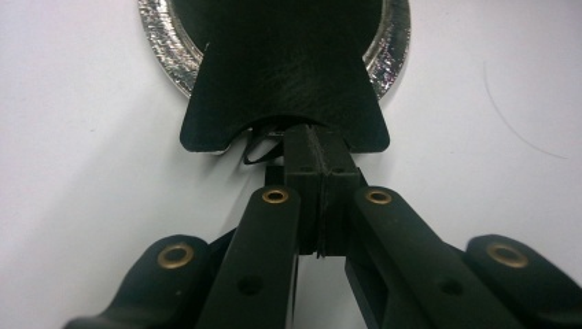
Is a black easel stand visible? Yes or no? yes
